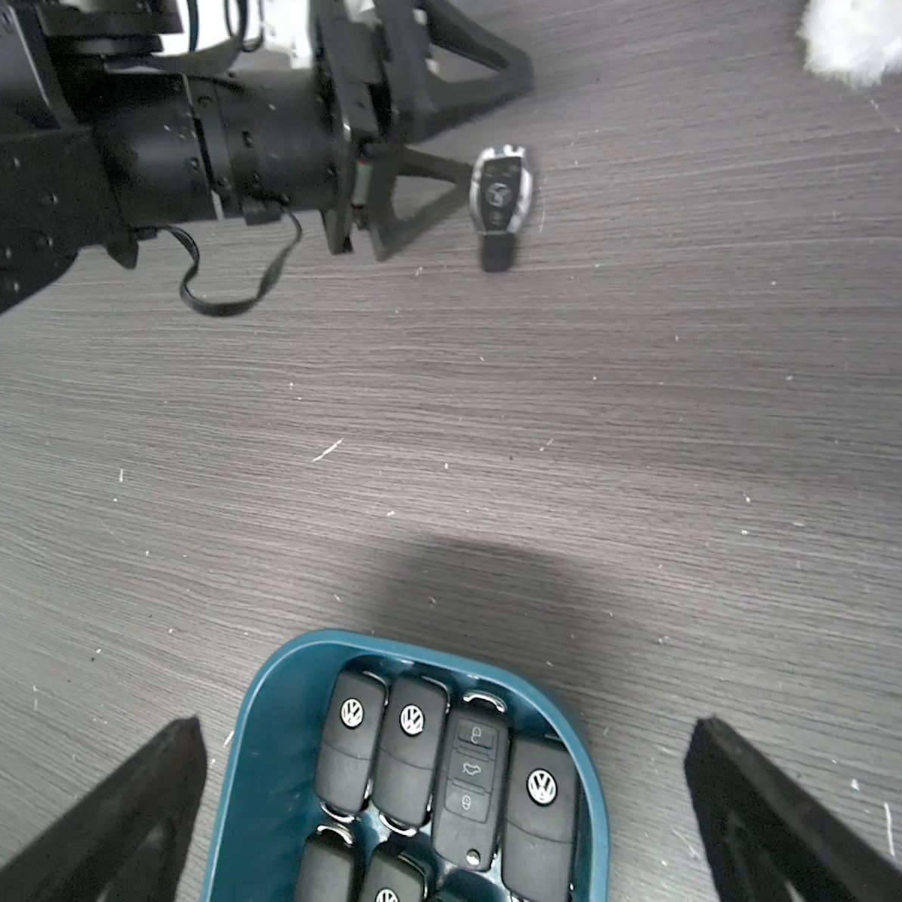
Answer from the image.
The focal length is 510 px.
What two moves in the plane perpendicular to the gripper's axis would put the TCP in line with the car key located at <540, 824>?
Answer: right 3.3 centimeters / down 14.5 centimeters
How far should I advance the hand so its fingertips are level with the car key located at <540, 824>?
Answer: 6.7 centimeters
